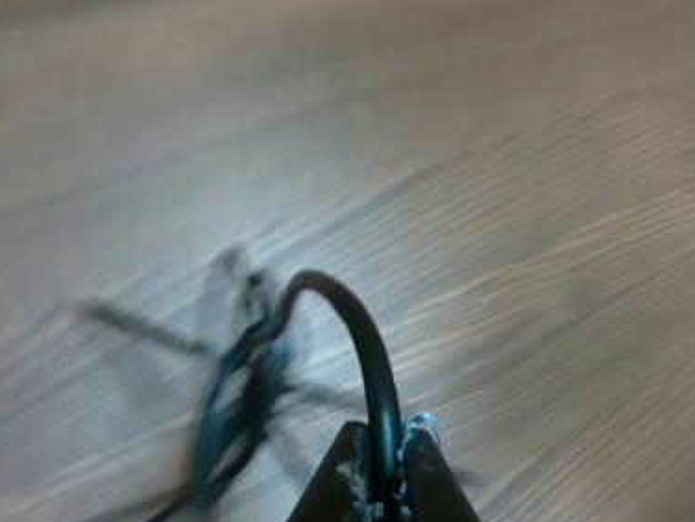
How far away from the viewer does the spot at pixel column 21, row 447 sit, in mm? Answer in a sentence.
Along the camera's viewing axis, the spot at pixel column 21, row 447 is 463 mm out.
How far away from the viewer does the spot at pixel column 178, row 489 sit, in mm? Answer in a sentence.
Along the camera's viewing axis, the spot at pixel column 178, row 489 is 473 mm out.
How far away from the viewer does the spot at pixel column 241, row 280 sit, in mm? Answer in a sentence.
Along the camera's viewing axis, the spot at pixel column 241, row 280 is 524 mm out.
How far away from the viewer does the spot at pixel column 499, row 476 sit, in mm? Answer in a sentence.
Along the camera's viewing axis, the spot at pixel column 499, row 476 is 520 mm out.
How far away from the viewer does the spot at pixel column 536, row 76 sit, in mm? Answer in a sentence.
Along the camera's viewing axis, the spot at pixel column 536, row 76 is 642 mm out.
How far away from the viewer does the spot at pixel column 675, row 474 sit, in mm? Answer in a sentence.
Along the camera's viewing axis, the spot at pixel column 675, row 474 is 550 mm out.
